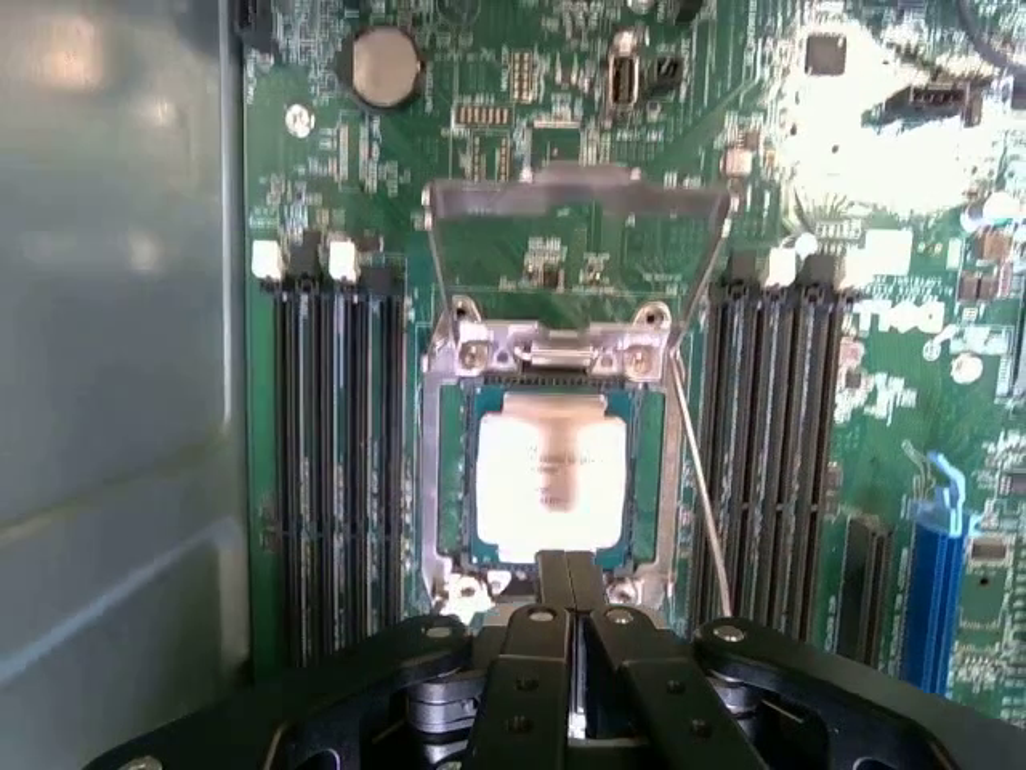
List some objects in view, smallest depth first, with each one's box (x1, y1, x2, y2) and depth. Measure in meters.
1. black memory slot: [753, 294, 795, 630], 0.173 m
2. blue expansion slot: [903, 452, 968, 695], 0.174 m
3. black memory slot: [789, 290, 845, 640], 0.175 m
4. black memory slot: [774, 292, 816, 634], 0.177 m
5. metal CPU socket bracket: [418, 162, 731, 610], 0.177 m
6. black memory slot: [273, 290, 305, 666], 0.178 m
7. black memory slot: [341, 295, 370, 645], 0.180 m
8. black memory slot: [837, 517, 893, 667], 0.180 m
9. green motherboard: [239, 0, 1026, 725], 0.180 m
10. black memory slot: [734, 295, 773, 618], 0.181 m
11. black memory slot: [786, 289, 827, 638], 0.182 m
12. black memory slot: [701, 289, 745, 622], 0.183 m
13. black memory slot: [739, 292, 782, 622], 0.184 m
14. black memory slot: [725, 297, 760, 608], 0.186 m
15. black memory slot: [378, 297, 404, 626], 0.187 m
16. black memory slot: [300, 286, 321, 664], 0.188 m
17. black memory slot: [689, 287, 731, 630], 0.190 m
18. black memory slot: [309, 287, 338, 656], 0.192 m

